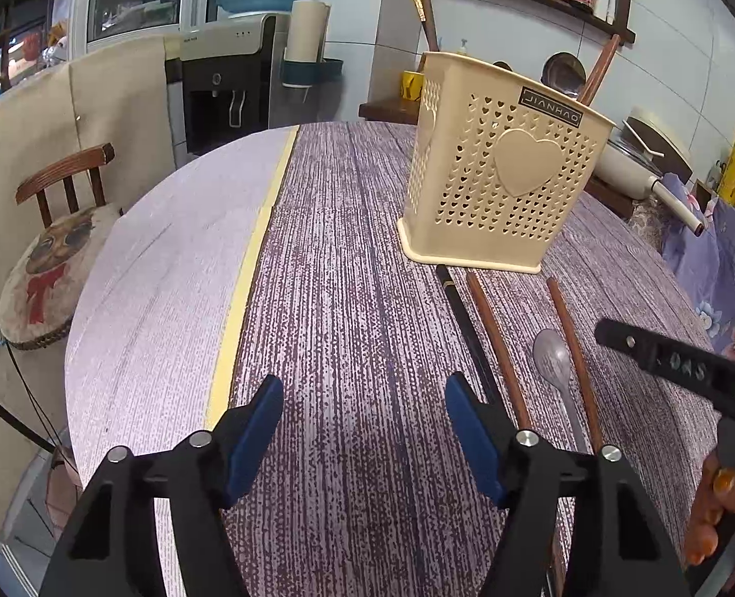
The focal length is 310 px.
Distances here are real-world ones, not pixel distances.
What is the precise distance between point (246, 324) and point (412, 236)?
13.9 cm

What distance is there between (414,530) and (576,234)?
38.4 centimetres

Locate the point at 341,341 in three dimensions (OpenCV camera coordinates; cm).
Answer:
(-1.5, 2.5, 17.7)

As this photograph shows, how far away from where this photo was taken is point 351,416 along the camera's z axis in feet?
0.479

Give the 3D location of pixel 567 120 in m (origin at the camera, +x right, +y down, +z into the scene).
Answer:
(0.134, -0.119, 0.149)

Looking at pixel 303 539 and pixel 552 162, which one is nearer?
pixel 303 539

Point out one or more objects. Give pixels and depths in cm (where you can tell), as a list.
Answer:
- cream utensil holder [499,172]: 18.2 cm
- counter [354,288]: 20.9 cm
- clear plastic spoon [552,363]
- black chopstick [464,333]: 19.1 cm

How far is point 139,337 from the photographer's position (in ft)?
0.505

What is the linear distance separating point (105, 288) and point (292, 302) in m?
0.155

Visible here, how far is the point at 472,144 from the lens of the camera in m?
0.169

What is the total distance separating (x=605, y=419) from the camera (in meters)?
0.153

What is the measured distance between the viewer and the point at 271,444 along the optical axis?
13.0 centimetres

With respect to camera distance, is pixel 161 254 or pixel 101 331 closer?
pixel 101 331

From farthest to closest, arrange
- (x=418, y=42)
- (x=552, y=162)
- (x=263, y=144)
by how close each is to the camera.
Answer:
(x=418, y=42) → (x=263, y=144) → (x=552, y=162)

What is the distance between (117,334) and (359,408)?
0.161 m

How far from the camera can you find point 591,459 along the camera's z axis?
0.064m

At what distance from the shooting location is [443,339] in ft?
0.616

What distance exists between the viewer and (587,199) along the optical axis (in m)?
0.461
